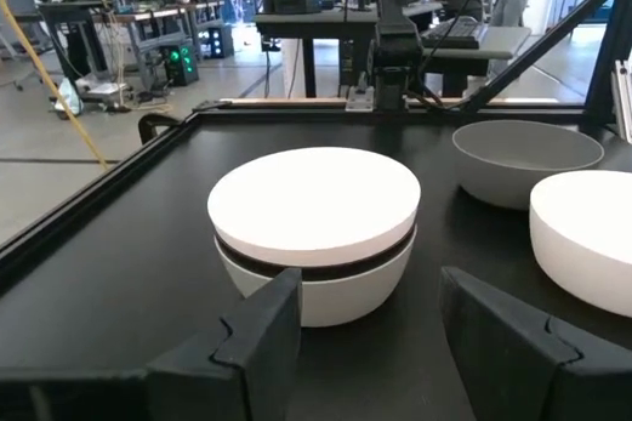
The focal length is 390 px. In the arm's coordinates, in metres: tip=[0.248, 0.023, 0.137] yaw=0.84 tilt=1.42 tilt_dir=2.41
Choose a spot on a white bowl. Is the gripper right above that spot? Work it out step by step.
White bowl: pixel (631, 240)
Where the gripper would land: below the picture
Offset right in the picture ~ 0.253 m
Offset up in the picture ~ 0.211 m
Picture right, in the arm's axes = (cos(yaw), sin(yaw)) = (cos(0.84), sin(0.84)) = (0.667, 0.745)
Picture up, in the arm's axes = (-sin(yaw), cos(yaw)) = (-0.745, 0.667)
Move = offset right * picture right + offset up * picture up = 0.253 * (0.667, 0.745) + 0.211 * (-0.745, 0.667) = (0.012, 0.329) m
Goal = tip + move = (0.248, 0.023) + (0.012, 0.329) = (0.260, 0.352) m
Length of the move = sqrt(0.012**2 + 0.329**2) = 0.329 m
Lined up (within 0.02 m)? 0.329 >= 0.02, so no
